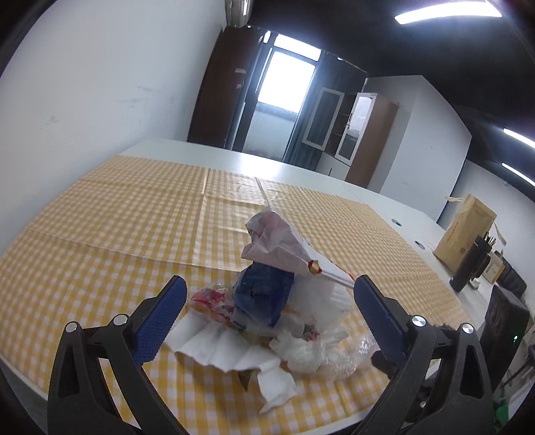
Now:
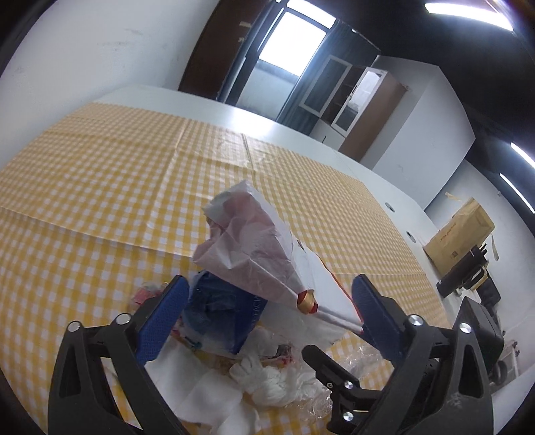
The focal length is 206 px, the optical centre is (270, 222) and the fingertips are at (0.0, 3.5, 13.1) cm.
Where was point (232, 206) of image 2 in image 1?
[263, 220]
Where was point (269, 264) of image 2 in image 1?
[289, 247]
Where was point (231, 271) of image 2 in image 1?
[268, 254]
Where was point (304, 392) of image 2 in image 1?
[329, 356]
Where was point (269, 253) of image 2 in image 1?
[289, 241]
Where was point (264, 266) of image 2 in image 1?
[286, 248]
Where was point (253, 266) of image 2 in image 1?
[280, 249]
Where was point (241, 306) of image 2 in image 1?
[274, 288]
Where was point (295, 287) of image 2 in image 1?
[306, 259]
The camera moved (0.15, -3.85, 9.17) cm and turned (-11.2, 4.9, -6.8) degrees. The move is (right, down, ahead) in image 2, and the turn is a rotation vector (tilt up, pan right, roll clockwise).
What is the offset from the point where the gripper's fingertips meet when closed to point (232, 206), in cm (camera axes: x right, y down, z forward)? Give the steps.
Same point in image 1: (263, 220)
Lens distortion: small
With the camera's turn undone = (263, 220) rotated by (11.2, -4.9, 6.8) degrees = (248, 177)
Parallax in y = 177 - 206 = -29 px
Pixels from centre = 177 - 222 = -45 px
Depth = (focal length · move down - pixels from centre · move ahead) / parallax = (206 · (-3.85) - (-45) · 9.17) / (-29) = (-793.1 - (-412.65)) / (-29) = -380.45 / (-29) = 13.1 cm
Right of the camera = (x - centre x) · depth / focal length = (232 - 270) · 13.1 / 206 = -2.4 cm
Down from the camera = (y - centre y) · depth / focal length = (206 - 222) · 13.1 / 206 = -1.0 cm
Offset = (right, down, depth) - fingertips = (-2.4, -1.0, 13.1) - (0.0, 3.5, 13.1) = (-2.4, -4.5, 0.0) cm
Between the fingers? no
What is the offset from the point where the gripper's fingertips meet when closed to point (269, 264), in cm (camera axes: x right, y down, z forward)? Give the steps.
Same point in image 1: (289, 247)
Lens distortion: small
With the camera's turn undone = (289, 247) rotated by (11.2, -4.9, 6.8) degrees = (271, 208)
Parallax in y = 208 - 264 = -56 px
Pixels from centre = 208 - 222 = -14 px
Depth = (focal length · move down - pixels from centre · move ahead) / parallax = (206 · (-3.85) - (-14) · 9.17) / (-56) = (-793.1 - (-128.38)) / (-56) = -664.72 / (-56) = 11.9 cm
Right of the camera = (x - centre x) · depth / focal length = (269 - 270) · 11.9 / 206 = -0.1 cm
Down from the camera = (y - centre y) · depth / focal length = (264 - 222) · 11.9 / 206 = 2.4 cm
Offset = (right, down, depth) - fingertips = (-0.1, 2.4, 11.9) - (0.0, 3.5, 13.1) = (-0.1, -1.1, -1.2) cm
Between the fingers? maybe
